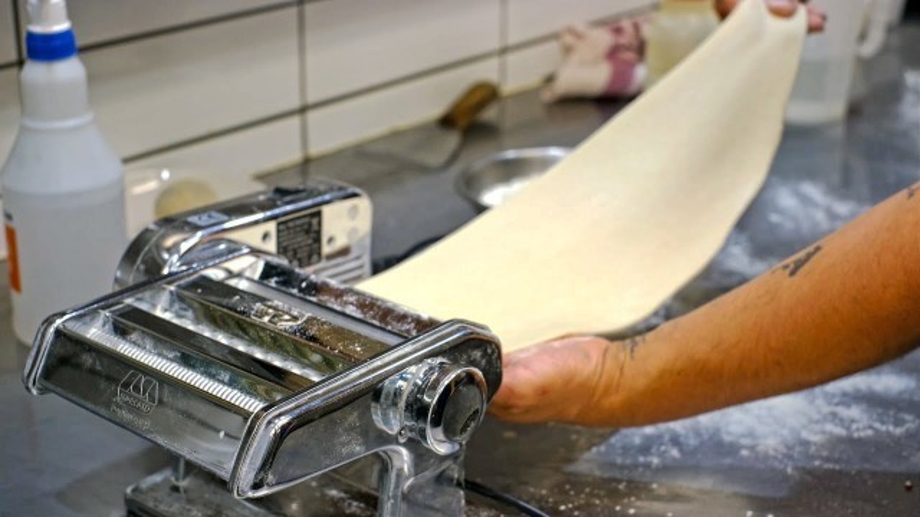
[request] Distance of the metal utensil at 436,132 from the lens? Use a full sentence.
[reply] The metal utensil at 436,132 is at a depth of 8.9 ft.
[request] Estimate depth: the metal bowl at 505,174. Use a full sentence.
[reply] From the lens, the metal bowl at 505,174 is about 8.5 ft away.
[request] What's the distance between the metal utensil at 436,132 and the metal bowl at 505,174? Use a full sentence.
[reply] Measured point to point, the metal utensil at 436,132 and the metal bowl at 505,174 are 0.6 ft apart.
